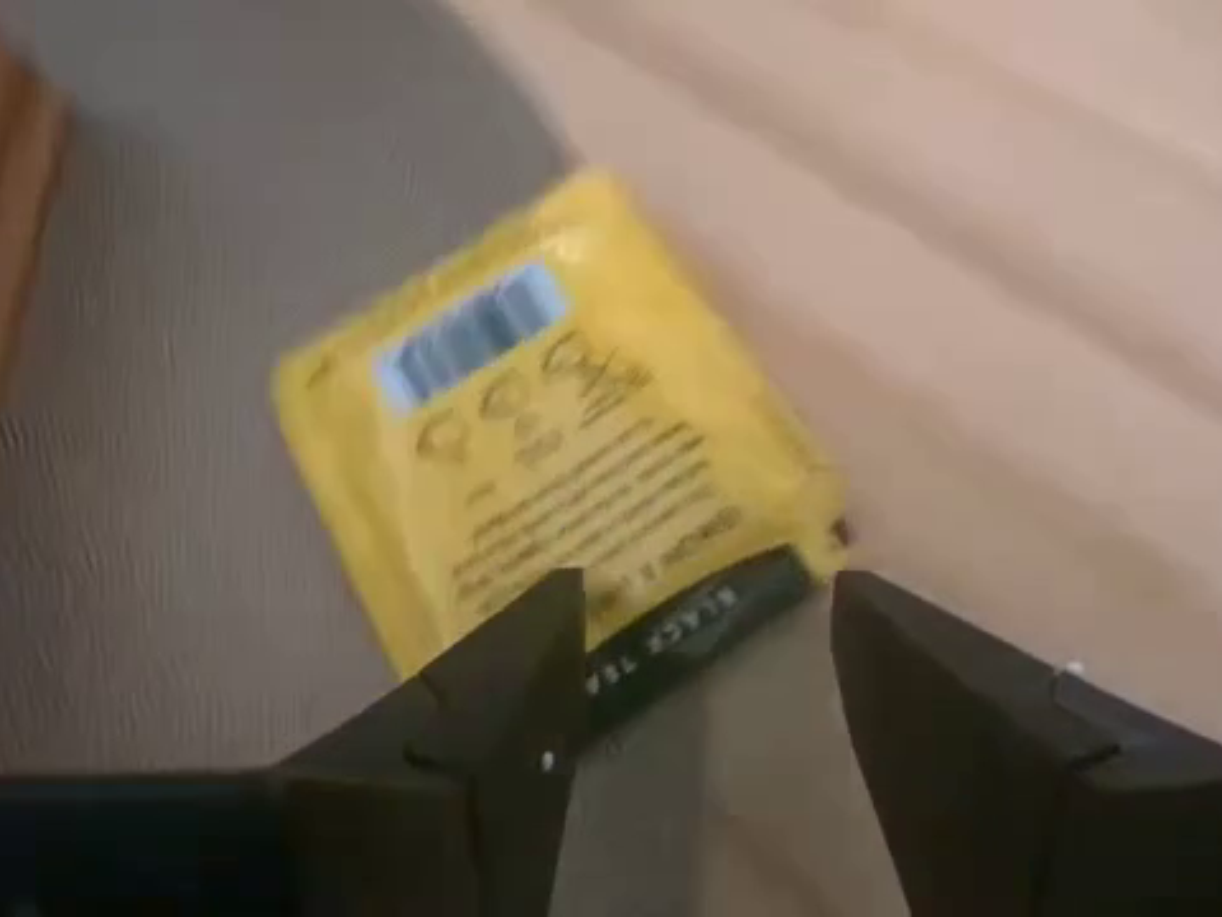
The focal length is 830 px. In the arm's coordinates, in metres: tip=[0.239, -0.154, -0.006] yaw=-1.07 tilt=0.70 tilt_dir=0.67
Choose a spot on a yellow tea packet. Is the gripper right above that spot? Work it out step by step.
Yellow tea packet: at (558, 459)
Where the gripper would land: (722, 607)
Error right in the picture ≈ -0.022 m
Error up in the picture ≈ 0.021 m
Picture right, in the arm's axes = (cos(yaw), sin(yaw)) = (cos(-1.07), sin(-1.07)) = (0.480, -0.877)
Picture up, in the arm's axes = (-sin(yaw), cos(yaw)) = (0.877, 0.480)
Move = error right × picture right + error up × picture up = -0.022 × (0.480, -0.877) + 0.021 × (0.877, 0.480) = (0.008, 0.029) m
Goal = tip + move = (0.239, -0.154) + (0.008, 0.029) = (0.247, -0.125) m
Length of the move = √(0.008² + 0.029²) = 0.030 m
Lined up (within 0.02 m)? 0.030 ≥ 0.02, so no
